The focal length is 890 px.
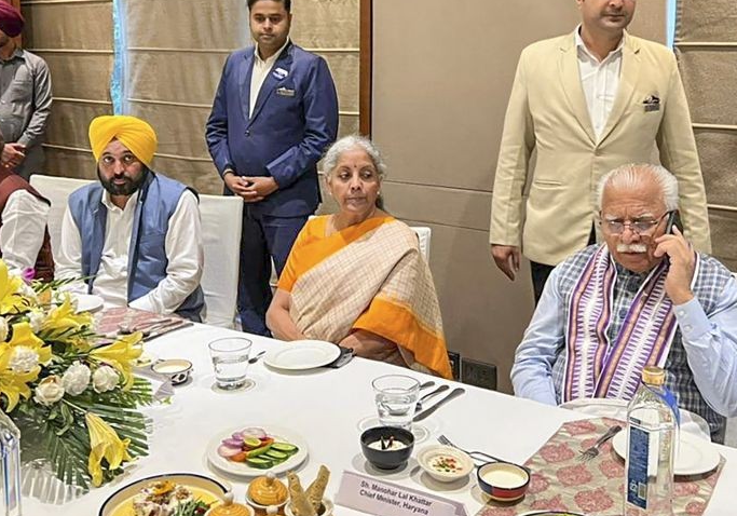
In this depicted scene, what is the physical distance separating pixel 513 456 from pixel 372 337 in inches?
40.6

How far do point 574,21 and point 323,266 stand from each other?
4.51 feet

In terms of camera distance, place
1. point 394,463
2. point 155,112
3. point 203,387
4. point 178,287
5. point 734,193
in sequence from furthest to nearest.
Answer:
point 155,112 > point 734,193 > point 178,287 > point 203,387 > point 394,463

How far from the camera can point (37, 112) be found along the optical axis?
509 centimetres

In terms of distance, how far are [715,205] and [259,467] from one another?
2.47 metres

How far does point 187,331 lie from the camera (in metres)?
2.16

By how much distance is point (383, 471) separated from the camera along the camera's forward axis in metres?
1.41

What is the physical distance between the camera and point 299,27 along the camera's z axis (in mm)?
4316

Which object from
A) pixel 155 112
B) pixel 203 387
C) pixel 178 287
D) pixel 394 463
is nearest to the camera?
pixel 394 463

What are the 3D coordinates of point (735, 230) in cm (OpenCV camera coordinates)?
(135, -10, 330)

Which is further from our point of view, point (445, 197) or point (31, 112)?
point (31, 112)

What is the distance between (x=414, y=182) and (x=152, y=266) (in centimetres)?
130

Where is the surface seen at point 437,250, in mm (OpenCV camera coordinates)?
(290, -30, 3732)

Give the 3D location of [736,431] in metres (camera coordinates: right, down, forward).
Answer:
(0.78, 0.37, 1.89)

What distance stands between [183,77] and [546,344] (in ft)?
11.0

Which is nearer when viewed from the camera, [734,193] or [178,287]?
[178,287]

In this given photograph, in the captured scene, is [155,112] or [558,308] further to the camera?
[155,112]

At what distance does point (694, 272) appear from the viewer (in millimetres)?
1887

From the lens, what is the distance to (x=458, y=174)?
3611mm

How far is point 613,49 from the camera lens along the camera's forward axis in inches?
111

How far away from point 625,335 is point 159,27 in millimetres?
3719

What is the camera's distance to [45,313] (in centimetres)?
147

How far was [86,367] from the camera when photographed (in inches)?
56.9
